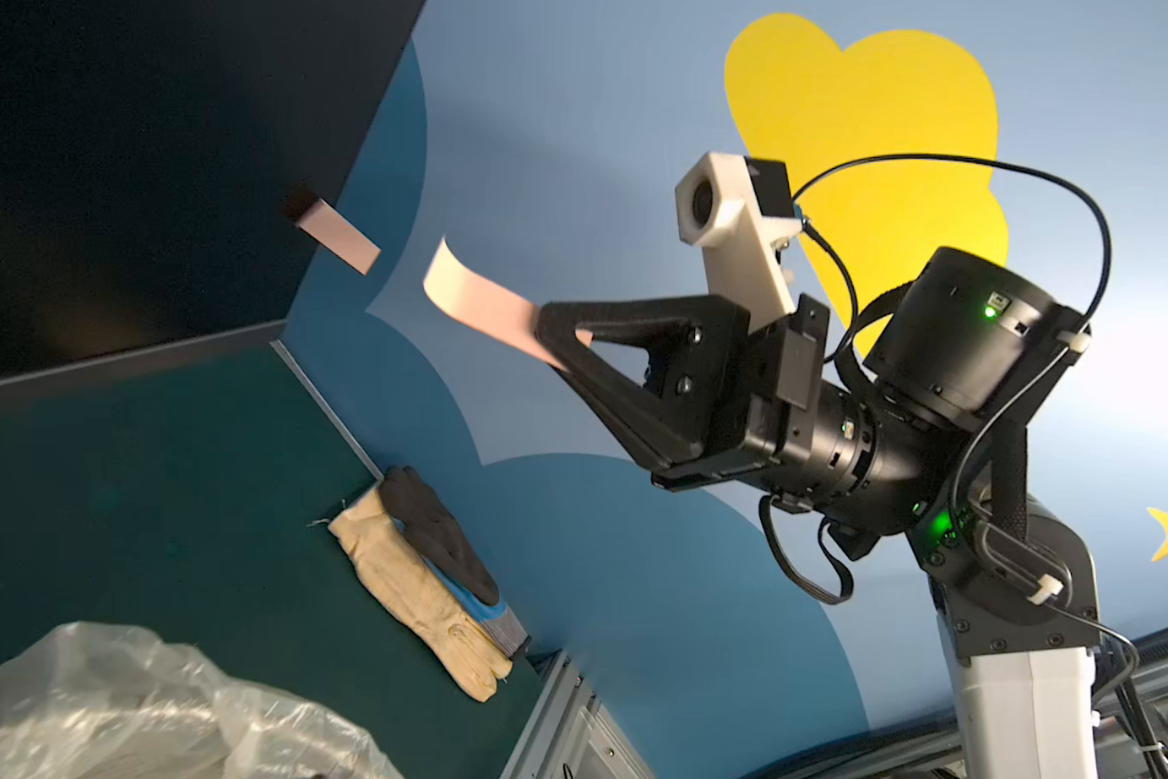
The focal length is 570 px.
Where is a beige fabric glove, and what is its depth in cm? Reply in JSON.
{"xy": [391, 568], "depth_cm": 58.5}
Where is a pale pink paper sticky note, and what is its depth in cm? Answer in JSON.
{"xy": [469, 296], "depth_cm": 21.7}
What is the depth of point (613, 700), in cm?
76.2
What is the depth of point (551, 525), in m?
0.692
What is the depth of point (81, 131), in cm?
18.2
